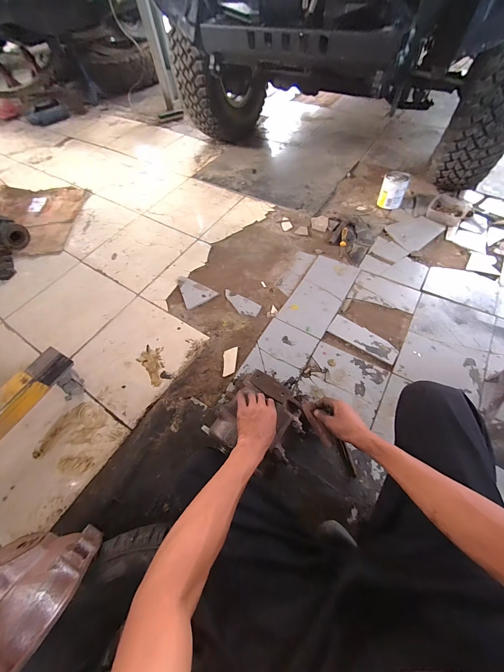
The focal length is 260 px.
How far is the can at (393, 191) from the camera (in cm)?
129.2
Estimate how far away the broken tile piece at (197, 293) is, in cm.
111.4
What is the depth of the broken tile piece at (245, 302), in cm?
106.5
